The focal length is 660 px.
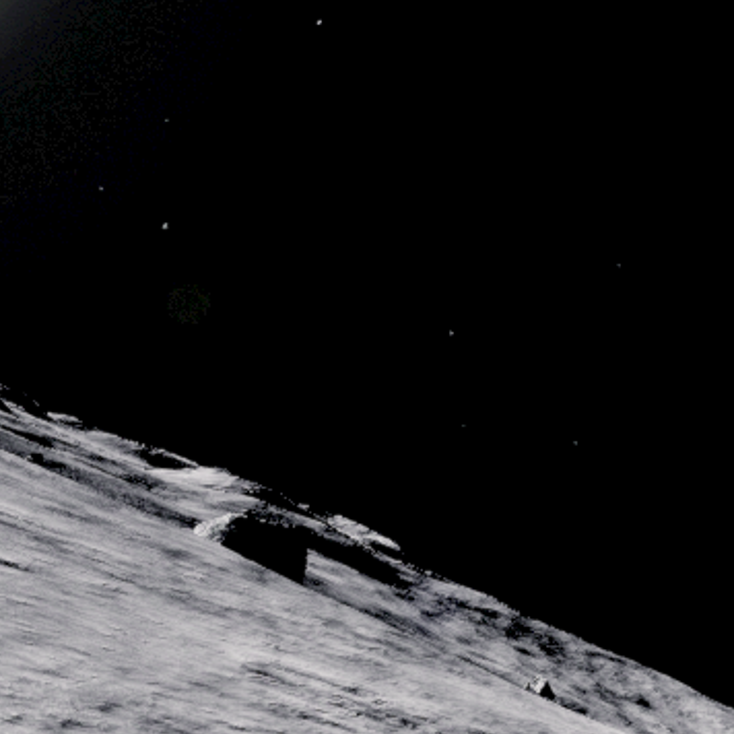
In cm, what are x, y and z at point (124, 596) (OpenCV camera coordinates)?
(-820, 788, 2072)

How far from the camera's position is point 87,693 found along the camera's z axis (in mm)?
10094

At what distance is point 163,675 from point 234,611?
618 inches

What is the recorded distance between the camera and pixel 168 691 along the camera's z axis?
12317 millimetres

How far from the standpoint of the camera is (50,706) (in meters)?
8.81

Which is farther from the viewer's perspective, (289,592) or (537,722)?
(289,592)

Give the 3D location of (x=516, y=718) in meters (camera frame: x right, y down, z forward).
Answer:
(7.23, 17.58, 31.85)

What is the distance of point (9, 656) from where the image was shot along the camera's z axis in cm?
1024

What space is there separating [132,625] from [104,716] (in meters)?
8.30

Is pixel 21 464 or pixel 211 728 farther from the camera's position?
pixel 21 464

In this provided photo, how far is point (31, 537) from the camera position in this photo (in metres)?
24.6

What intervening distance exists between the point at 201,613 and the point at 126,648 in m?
10.2

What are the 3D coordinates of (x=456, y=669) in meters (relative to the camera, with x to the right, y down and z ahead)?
(5.82, 20.54, 43.10)

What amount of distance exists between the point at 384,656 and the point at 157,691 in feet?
83.3

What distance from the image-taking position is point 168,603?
2316 cm

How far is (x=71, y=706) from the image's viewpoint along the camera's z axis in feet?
30.1

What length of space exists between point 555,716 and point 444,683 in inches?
380

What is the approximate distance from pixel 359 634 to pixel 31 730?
35838 millimetres

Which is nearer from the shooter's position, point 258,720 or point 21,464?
point 258,720

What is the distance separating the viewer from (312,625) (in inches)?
1397

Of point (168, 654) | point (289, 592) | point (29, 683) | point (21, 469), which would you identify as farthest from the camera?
point (21, 469)

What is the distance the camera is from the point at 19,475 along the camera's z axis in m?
48.5

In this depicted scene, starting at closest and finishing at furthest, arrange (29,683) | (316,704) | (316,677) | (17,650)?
(29,683), (17,650), (316,704), (316,677)
